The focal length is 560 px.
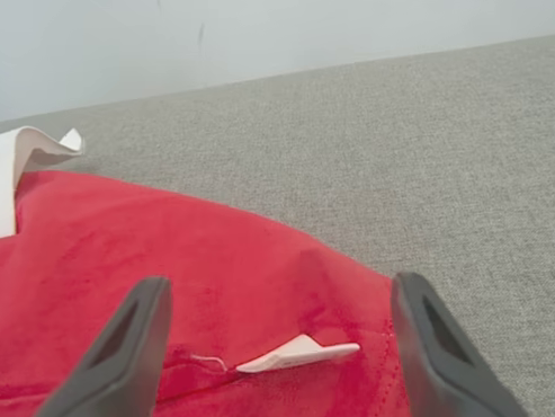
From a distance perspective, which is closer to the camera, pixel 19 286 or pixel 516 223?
pixel 19 286

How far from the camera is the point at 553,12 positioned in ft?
1.797

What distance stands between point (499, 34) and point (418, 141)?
0.340m

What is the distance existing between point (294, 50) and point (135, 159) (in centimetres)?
30.9

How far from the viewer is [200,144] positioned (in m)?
0.327

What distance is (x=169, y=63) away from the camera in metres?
0.602

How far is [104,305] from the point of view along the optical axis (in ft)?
0.631

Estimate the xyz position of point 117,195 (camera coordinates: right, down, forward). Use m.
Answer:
(-0.064, -0.005, 0.226)

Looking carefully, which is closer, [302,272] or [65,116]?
[302,272]

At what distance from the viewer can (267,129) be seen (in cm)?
33.1

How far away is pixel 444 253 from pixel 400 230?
22mm

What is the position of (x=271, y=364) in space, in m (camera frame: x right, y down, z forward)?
(-0.002, 0.051, 0.175)

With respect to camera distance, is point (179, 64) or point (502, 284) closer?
point (502, 284)

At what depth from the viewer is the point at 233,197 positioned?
268mm

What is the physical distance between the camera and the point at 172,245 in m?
0.208

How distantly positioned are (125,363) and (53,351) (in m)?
0.107

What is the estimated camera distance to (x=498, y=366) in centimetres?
16.7

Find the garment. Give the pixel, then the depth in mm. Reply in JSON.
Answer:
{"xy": [29, 318], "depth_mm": 185}
